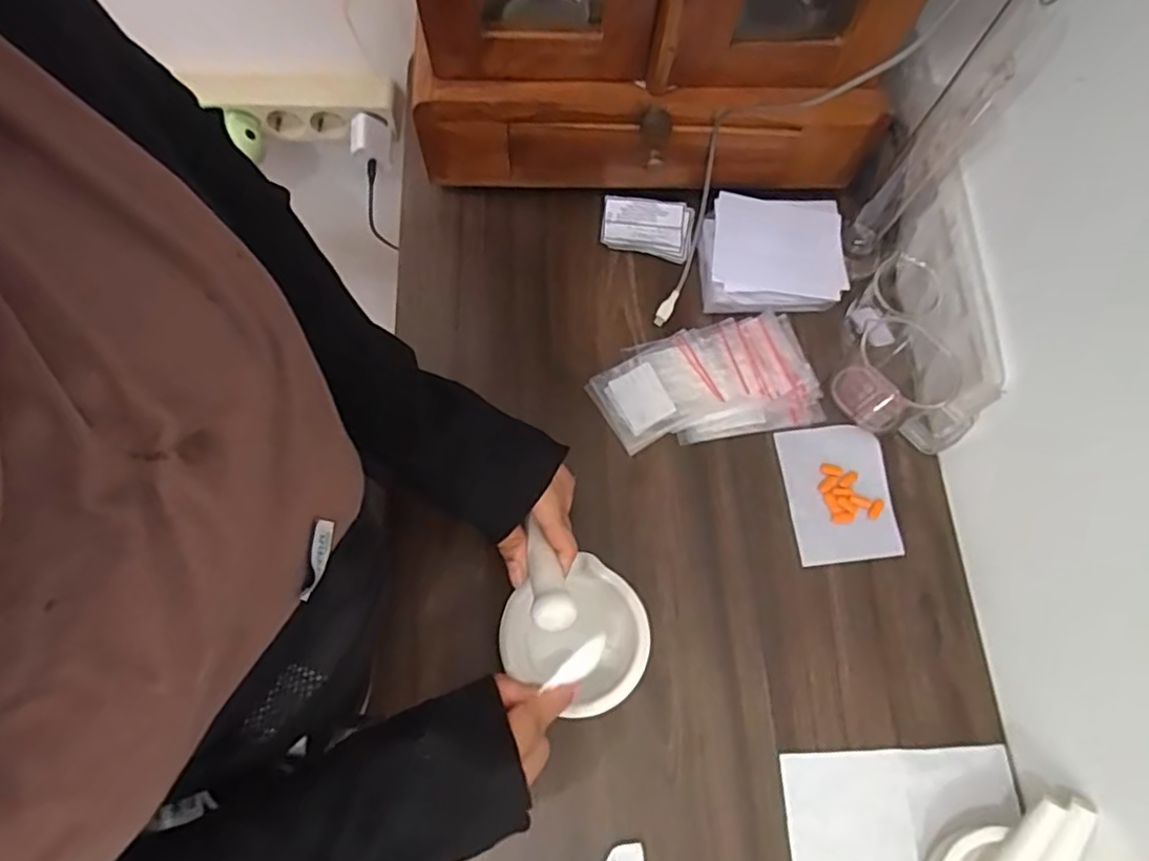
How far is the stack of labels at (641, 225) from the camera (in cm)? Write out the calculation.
Edge pixels: (601, 221), (691, 233)
Actual span: about 8.3 cm
Span in pixels = sqrt((691 - 601)^2 + (233 - 221)^2) = 91 px
Focal length: about 680 px
Depth = focal length * actual span / span in pixels = 680 * 8.3 / 91 = 62.0 cm
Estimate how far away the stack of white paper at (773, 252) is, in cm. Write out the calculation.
Edge pixels: (698, 252), (843, 252)
Actual span: about 12.6 cm
Span in pixels = 843 - 698 = 145 px
Depth = focal length * actual span / span in pixels = 680 * 12.6 / 145 = 59.1 cm
